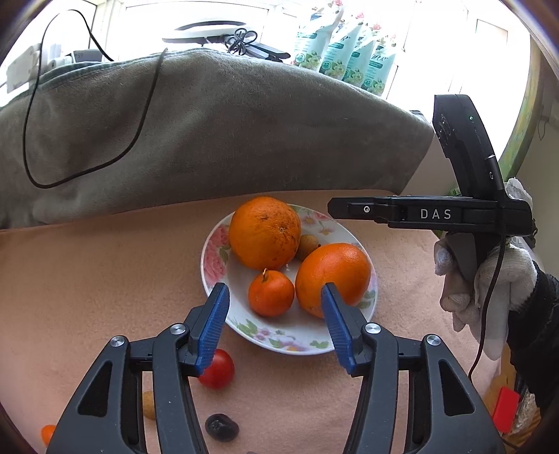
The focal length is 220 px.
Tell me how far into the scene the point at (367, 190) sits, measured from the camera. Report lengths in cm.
I'd say 39.1 cm.
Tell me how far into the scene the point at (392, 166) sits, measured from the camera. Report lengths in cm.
I'd say 36.3 cm.
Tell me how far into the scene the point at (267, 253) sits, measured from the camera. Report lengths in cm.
I'd say 18.6 cm.
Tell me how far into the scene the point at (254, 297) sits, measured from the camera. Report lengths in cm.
I'd say 17.3 cm.
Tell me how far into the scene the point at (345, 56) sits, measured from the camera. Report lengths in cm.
I'd say 33.1 cm.
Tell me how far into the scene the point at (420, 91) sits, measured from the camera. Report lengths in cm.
I'd say 94.0 cm.
